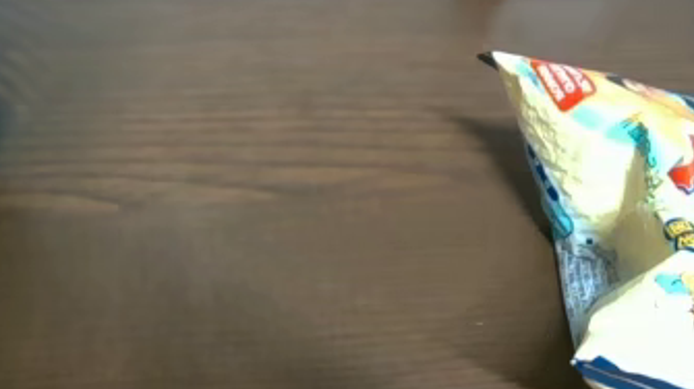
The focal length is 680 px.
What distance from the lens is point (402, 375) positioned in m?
0.25

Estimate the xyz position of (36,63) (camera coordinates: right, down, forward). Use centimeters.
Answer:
(-18.1, -7.6, 38.6)

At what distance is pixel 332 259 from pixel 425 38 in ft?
0.63

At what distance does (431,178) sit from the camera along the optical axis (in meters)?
0.33

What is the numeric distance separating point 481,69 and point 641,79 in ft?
0.31

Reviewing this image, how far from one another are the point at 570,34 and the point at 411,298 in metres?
0.25

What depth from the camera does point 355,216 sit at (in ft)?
1.02

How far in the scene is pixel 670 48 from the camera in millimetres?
432

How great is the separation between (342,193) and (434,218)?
0.04m

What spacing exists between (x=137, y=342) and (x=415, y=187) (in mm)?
148

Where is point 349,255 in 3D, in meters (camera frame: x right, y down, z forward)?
(0.001, 0.027, 0.294)

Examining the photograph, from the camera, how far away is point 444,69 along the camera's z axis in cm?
40.2

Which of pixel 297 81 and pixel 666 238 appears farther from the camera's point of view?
pixel 297 81

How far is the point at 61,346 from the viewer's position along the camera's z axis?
252mm

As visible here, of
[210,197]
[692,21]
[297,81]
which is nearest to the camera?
[210,197]

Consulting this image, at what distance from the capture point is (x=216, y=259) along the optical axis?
0.29 metres

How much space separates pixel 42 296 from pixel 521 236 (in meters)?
0.21

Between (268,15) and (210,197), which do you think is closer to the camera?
(210,197)

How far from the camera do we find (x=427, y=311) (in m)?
0.28

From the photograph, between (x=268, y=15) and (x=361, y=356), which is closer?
(x=361, y=356)

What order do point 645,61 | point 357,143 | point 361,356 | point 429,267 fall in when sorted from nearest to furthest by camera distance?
point 361,356 < point 429,267 < point 357,143 < point 645,61

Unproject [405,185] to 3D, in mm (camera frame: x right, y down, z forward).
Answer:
(28, -4, 329)

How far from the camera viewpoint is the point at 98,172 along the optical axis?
1.058 feet
